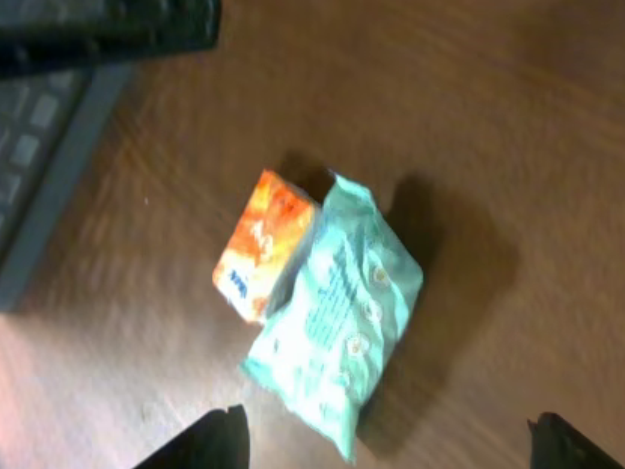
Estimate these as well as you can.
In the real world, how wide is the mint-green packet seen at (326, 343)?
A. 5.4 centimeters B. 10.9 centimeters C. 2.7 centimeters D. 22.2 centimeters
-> A. 5.4 centimeters
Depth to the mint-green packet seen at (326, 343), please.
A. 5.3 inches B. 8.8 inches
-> B. 8.8 inches
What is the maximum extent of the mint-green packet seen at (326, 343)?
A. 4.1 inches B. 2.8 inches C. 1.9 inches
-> A. 4.1 inches
